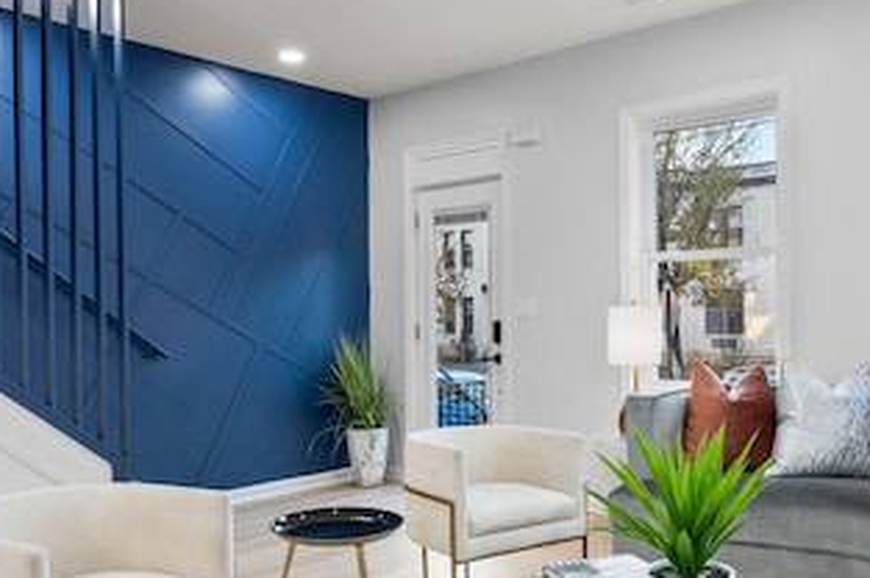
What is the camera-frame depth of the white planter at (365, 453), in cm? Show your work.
Edge pixels: (367, 427), (367, 488)
Physical size across the line of sight ~ 39.4 cm
Apparent size = 488 - 427 = 61 px
Focal length ~ 890 px
Depth = focal length * physical size / apparent size = 890 * 39.4 / 61 = 574.9 cm
